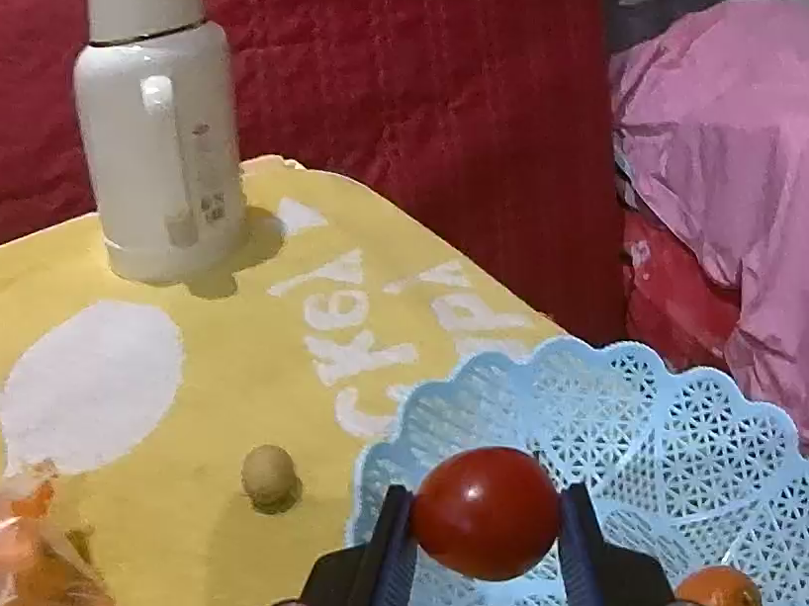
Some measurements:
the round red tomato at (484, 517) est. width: 2.8 cm
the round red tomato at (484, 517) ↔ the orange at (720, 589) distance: 15.2 cm
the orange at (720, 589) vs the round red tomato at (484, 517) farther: the orange
